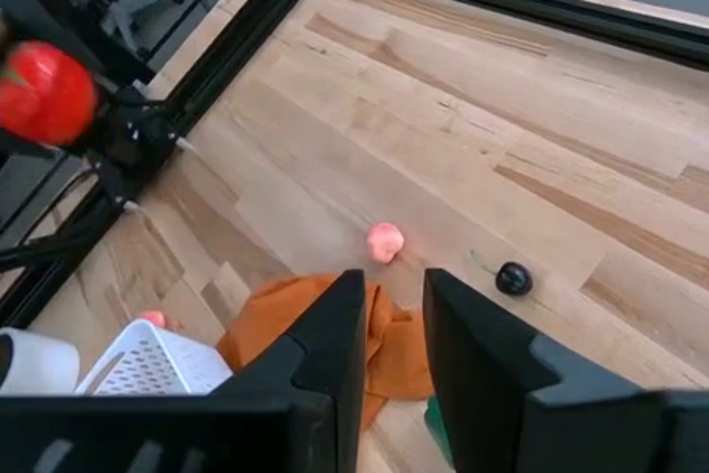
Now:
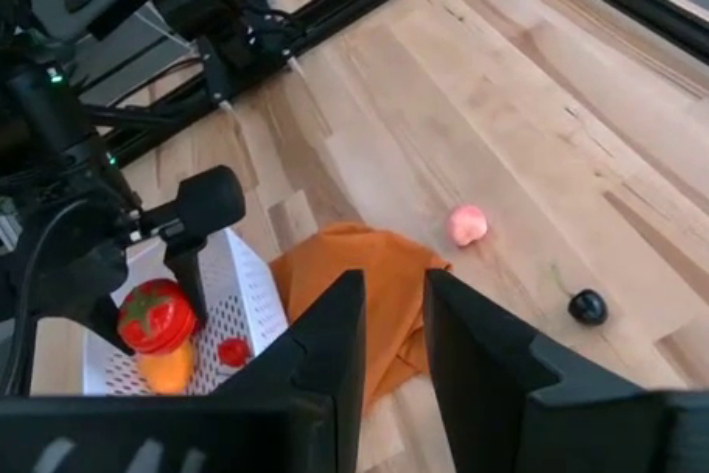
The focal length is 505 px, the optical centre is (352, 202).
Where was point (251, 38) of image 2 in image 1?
[133, 132]
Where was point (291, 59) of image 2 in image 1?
[179, 140]
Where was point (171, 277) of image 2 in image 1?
hidden
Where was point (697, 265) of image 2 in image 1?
[592, 205]
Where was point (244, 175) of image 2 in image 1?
[168, 267]
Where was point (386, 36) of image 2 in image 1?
[261, 89]
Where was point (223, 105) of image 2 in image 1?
[127, 206]
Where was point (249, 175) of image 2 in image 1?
[173, 265]
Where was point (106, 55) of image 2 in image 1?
[9, 196]
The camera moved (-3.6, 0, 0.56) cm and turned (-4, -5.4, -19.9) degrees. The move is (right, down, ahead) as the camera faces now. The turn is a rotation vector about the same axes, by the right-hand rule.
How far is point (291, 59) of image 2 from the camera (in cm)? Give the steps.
Match in image 1: (179, 140)
Lens distortion: small
Without the rotation = (179, 140) rotated by (4, 5.4, 19.9) degrees = (264, 60)
Disparity in x = 264 - 291 = -27 px
Pixels from centre = 264 - 352 = -88 px
Depth = (focal length * move right - pixels from centre * move ahead) / disparity = (505 * (-3.6) - (-88) * 0.56) / (-27) = (-1818 - (-49.28)) / (-27) = -1768.72 / (-27) = 65.5 cm
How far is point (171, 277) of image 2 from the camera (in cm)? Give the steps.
Match in image 1: hidden, so can't triangulate
Depth by eye ~ 39.4 cm
